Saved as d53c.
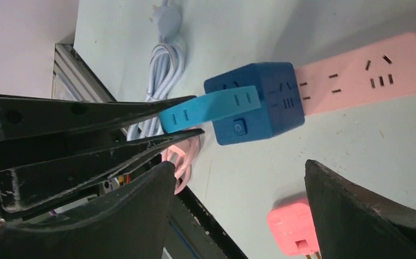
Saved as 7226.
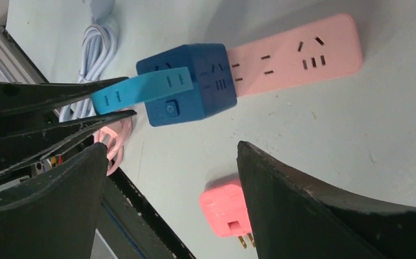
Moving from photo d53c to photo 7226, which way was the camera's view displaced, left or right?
right

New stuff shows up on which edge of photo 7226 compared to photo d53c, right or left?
right

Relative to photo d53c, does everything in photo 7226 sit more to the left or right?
left

